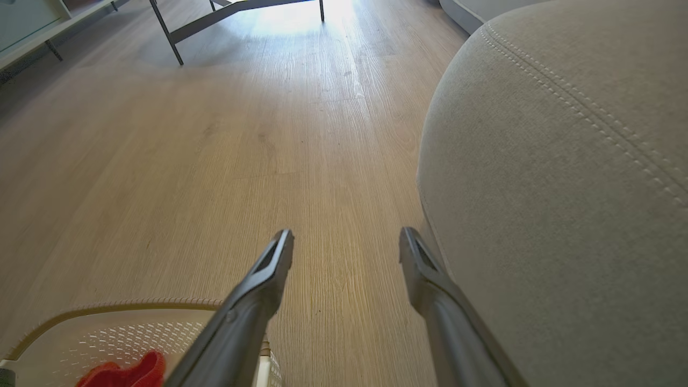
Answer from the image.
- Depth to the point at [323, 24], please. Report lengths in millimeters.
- Depth: 1284 millimeters.
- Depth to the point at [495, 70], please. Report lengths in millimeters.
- Depth: 218 millimeters.
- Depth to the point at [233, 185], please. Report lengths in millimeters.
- Depth: 619 millimeters.
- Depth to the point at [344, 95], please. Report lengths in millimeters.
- Depth: 836 millimeters.
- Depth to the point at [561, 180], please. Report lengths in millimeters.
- Depth: 151 millimeters.
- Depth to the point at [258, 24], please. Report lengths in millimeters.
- Depth: 1355 millimeters.
